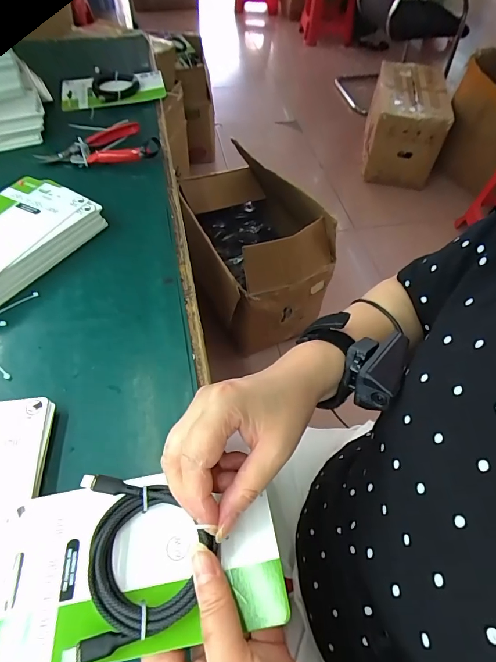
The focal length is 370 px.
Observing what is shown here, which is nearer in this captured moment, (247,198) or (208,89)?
(247,198)

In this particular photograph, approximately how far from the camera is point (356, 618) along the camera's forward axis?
30.1cm

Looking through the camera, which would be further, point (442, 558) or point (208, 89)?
point (208, 89)

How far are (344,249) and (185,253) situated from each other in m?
1.406

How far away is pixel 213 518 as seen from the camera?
0.213 metres

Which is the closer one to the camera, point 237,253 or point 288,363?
point 288,363

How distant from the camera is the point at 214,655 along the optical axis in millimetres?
180

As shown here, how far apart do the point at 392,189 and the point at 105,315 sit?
182.4cm

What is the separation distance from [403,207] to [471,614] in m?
1.808

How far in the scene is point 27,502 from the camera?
0.265 meters

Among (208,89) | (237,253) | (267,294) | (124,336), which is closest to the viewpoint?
(124,336)

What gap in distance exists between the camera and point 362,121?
2489 millimetres

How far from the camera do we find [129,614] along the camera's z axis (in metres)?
0.209

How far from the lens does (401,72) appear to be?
6.594 feet

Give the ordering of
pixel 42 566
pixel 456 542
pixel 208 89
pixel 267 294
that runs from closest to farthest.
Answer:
pixel 456 542, pixel 42 566, pixel 267 294, pixel 208 89

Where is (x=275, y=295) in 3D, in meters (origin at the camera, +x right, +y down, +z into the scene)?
(0.076, -0.099, 1.050)

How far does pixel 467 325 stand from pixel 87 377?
1.033 ft

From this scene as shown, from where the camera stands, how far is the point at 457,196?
5.402 ft

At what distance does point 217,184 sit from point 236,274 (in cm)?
33.0

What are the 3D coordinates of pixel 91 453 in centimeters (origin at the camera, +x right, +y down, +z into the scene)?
(-12.9, 10.1, 30.6)

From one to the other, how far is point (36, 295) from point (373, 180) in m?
1.813

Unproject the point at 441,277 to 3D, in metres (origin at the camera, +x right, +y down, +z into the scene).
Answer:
(0.166, -0.046, 0.320)

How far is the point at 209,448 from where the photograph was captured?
8.36 inches
